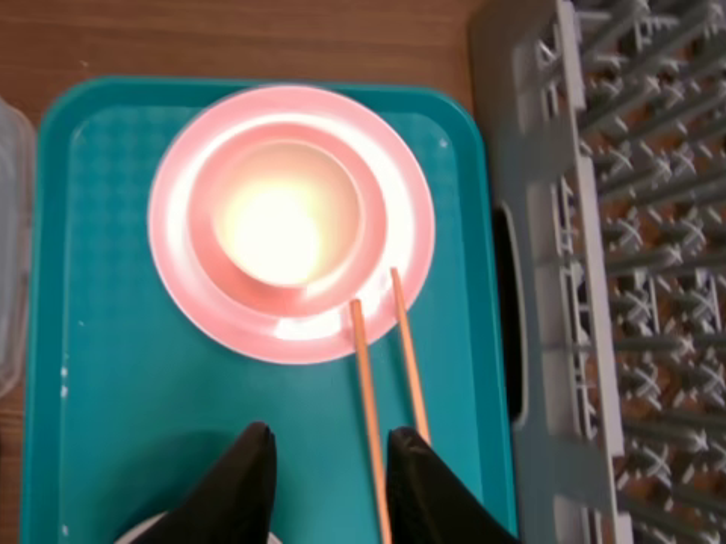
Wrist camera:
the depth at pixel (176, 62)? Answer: 34.4 cm.
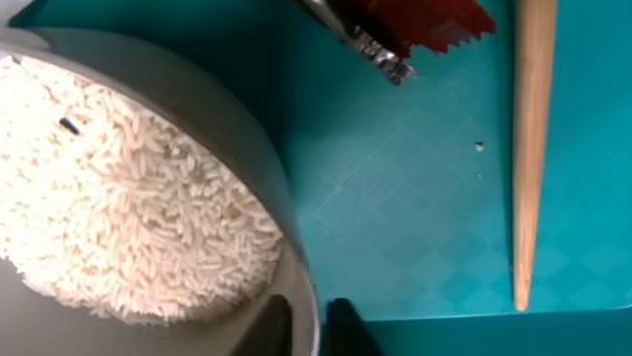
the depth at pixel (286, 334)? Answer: 8.1 cm.
